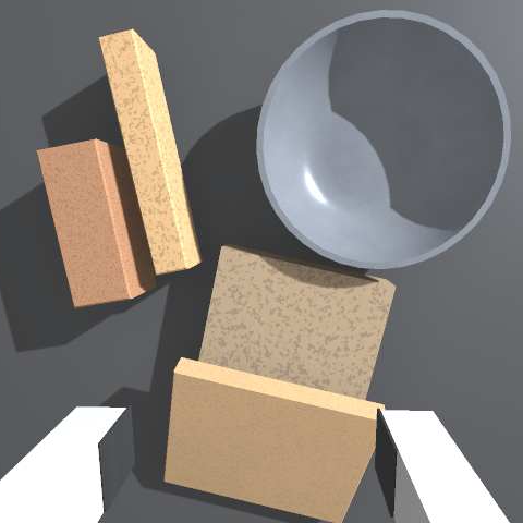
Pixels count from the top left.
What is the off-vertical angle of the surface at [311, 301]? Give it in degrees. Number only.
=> 90
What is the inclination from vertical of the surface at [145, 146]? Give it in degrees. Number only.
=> 90
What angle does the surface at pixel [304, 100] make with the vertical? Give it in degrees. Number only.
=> 44
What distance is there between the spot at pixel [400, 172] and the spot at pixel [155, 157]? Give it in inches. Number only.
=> 4.8
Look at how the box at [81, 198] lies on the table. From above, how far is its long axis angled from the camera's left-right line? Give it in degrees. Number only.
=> 80
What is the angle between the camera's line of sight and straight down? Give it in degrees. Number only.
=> 9
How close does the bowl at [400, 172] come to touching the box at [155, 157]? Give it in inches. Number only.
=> 1.7
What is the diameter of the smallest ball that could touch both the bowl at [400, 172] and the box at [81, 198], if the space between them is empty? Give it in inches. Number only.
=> 2.8
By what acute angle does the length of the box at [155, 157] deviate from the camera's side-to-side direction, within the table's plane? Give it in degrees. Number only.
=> 78
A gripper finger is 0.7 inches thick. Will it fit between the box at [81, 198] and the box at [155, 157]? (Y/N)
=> N
